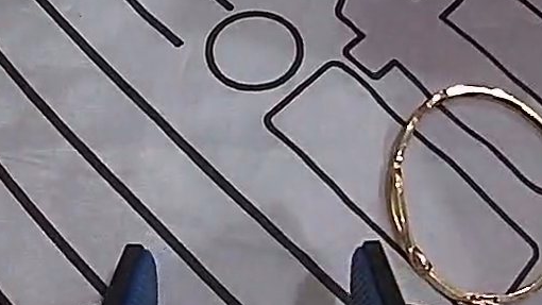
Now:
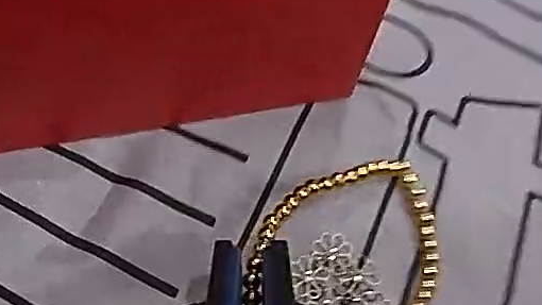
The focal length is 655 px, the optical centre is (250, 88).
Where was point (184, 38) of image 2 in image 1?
out of view
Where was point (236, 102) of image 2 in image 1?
out of view
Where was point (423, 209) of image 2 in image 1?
out of view
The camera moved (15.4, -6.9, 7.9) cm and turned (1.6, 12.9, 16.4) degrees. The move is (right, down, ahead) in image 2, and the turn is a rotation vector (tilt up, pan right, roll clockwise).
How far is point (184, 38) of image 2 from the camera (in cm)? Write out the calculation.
Match in image 1: out of view, so can't triangulate
Depth by eye ≈ 13.2 cm
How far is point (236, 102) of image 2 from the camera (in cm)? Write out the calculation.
Match in image 1: out of view, so can't triangulate
Depth by eye ≈ 15.8 cm
